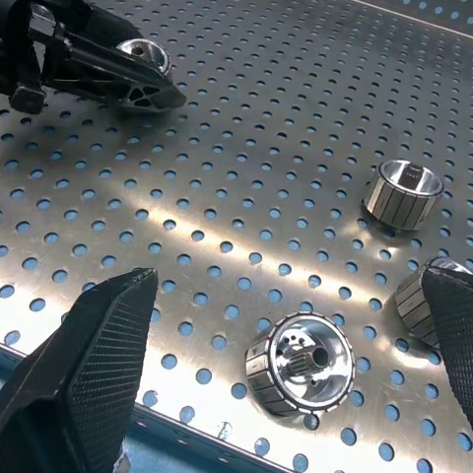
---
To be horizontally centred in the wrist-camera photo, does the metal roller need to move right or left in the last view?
left
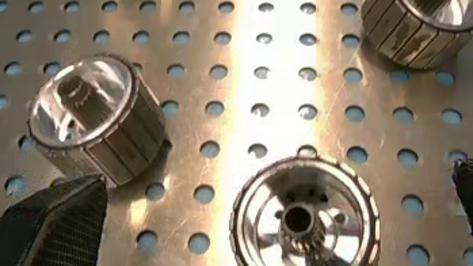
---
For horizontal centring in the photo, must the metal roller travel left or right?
right
